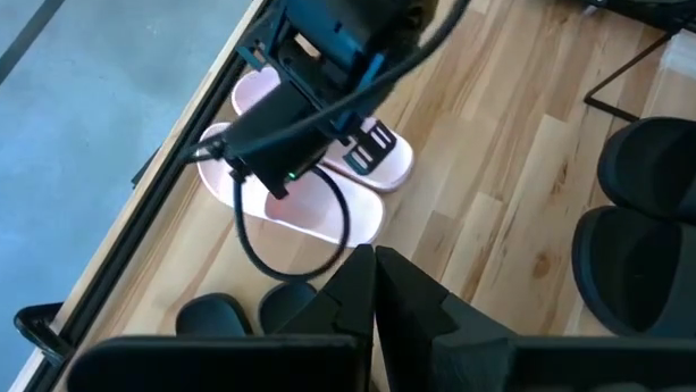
Estimate the true distance between pixel (167, 19) and pixel (678, 140). Answer: 1.727 m
pixel (500, 167) further than 0.8 m from cam
(yes/no) Answer: no
Give me the depth of pixel (602, 126). Answer: 0.506 m
Is it the case that pixel (14, 211) lies farther from the camera than pixel (167, 19)? (yes/no) Answer: no
Quick one: depth of pixel (678, 140)? Answer: 0.325 m
